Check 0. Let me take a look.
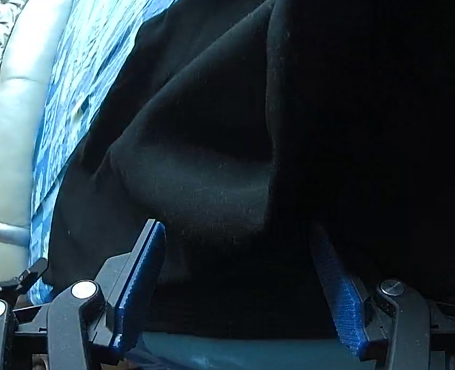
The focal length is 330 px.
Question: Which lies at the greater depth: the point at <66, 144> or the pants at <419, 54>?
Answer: point at <66, 144>

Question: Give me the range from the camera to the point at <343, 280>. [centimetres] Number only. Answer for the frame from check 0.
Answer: 8.5

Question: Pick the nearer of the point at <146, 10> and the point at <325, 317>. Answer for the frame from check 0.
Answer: point at <325, 317>

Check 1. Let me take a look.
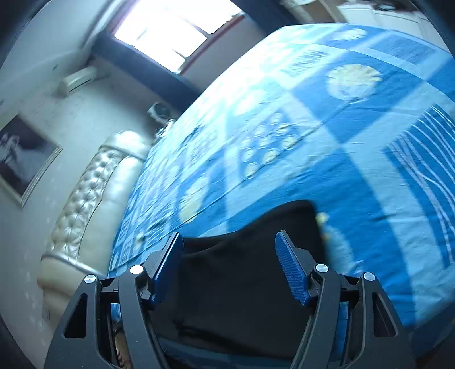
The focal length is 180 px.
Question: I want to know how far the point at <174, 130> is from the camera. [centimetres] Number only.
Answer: 130.9

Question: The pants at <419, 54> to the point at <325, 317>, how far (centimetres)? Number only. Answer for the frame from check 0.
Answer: 10.6

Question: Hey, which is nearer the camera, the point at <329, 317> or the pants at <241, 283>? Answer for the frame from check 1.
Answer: point at <329, 317>

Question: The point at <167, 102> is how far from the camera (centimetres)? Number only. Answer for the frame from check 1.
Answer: 259.3

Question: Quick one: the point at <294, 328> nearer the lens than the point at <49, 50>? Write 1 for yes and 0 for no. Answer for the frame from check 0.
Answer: 1

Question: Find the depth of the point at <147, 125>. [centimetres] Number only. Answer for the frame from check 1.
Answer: 230.6

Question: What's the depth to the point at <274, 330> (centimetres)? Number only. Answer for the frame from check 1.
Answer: 13.4

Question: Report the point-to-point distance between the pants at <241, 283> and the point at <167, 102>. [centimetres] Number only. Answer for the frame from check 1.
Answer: 312.9

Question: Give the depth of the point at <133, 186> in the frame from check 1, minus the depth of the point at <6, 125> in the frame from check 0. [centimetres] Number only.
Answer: 41.7

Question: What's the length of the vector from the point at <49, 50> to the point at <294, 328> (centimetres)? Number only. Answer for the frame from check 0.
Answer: 149.7

